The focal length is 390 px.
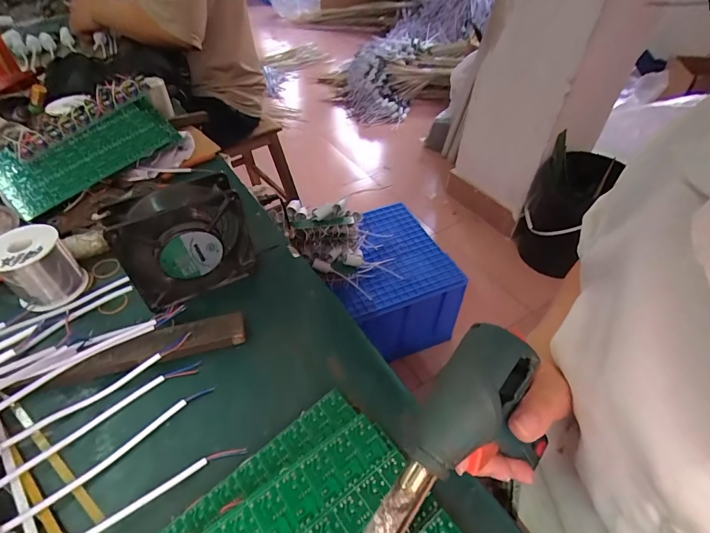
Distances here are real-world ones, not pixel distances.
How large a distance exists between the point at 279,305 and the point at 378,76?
223.5 cm

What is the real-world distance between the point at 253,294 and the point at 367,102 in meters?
2.194

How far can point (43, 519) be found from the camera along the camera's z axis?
28.4 centimetres

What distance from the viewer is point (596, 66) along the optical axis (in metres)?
1.202

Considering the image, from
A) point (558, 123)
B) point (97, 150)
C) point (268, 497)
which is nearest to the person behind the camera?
point (268, 497)

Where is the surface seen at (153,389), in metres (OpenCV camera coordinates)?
(-0.184, 0.112, 0.357)

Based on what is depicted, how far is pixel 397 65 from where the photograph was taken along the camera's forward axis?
2325mm

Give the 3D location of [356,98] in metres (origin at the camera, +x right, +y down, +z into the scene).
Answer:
(0.006, -1.022, 2.384)

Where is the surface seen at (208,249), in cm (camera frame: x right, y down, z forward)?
(-14.9, -1.7, 39.8)

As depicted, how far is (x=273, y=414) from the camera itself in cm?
35.3

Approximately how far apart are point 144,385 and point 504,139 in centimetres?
160.8

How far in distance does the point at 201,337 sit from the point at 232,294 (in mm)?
71

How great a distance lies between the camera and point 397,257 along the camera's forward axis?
116.4 cm

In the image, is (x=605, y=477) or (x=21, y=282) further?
(x=21, y=282)

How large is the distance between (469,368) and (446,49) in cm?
282.9

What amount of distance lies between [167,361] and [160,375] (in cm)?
1.5

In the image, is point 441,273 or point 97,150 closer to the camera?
point 97,150

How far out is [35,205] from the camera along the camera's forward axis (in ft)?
1.626

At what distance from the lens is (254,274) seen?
17.77 inches

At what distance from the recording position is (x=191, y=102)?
94.9cm

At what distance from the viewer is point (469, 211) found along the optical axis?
1698mm

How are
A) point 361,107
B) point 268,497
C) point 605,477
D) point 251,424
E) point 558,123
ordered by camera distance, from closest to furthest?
point 605,477 < point 268,497 < point 251,424 < point 558,123 < point 361,107
